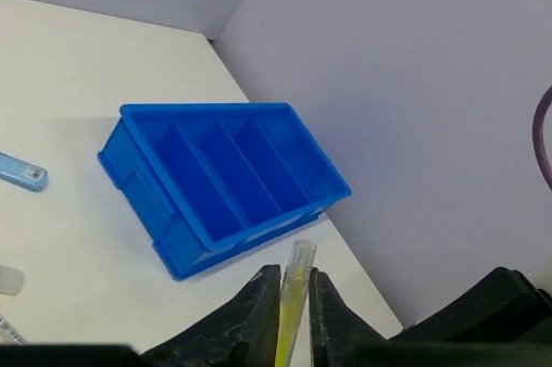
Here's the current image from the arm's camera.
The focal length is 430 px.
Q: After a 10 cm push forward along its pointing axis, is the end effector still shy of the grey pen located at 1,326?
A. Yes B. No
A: B.
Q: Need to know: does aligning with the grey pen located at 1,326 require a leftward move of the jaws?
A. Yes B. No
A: A.
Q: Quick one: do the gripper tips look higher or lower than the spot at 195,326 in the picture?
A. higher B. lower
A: A.
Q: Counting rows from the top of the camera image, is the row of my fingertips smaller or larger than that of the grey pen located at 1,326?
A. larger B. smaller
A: B.
